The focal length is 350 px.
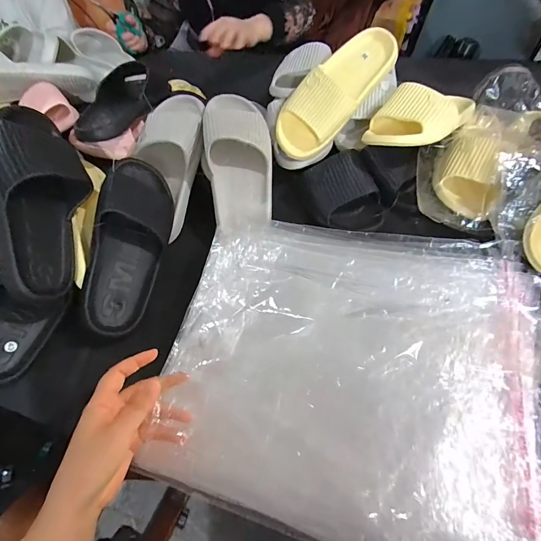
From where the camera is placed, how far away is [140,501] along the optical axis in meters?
1.070

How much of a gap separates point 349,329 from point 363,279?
0.222ft

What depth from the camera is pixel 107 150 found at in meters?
0.636

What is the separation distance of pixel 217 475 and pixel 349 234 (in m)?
0.333

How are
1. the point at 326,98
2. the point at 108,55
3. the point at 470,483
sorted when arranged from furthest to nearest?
1. the point at 108,55
2. the point at 326,98
3. the point at 470,483

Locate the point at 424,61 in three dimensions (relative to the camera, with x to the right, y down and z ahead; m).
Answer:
(0.568, -0.769, 1.279)

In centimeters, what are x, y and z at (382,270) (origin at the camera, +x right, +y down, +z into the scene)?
(14.2, 0.0, 44.1)

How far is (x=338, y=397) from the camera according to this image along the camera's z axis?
37.2 cm

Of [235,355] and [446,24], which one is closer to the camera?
[235,355]

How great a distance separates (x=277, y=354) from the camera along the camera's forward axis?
1.327 ft

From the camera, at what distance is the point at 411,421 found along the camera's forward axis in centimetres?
35.1

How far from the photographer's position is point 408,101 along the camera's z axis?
54.1 centimetres

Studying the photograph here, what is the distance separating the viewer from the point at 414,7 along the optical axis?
6.068 feet

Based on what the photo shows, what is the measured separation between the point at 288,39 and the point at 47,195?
0.669 m

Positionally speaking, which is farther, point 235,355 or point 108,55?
point 108,55

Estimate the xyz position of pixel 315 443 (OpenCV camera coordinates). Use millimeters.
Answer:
(45, 172, 344)

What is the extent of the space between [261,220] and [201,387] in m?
0.278

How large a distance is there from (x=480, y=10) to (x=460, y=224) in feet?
3.419

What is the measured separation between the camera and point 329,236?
49.1 centimetres

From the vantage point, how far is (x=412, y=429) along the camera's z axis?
1.137 feet

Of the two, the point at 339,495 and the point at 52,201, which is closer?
the point at 339,495

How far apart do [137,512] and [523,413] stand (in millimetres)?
1127

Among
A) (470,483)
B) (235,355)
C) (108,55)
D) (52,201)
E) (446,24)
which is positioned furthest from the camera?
(446,24)
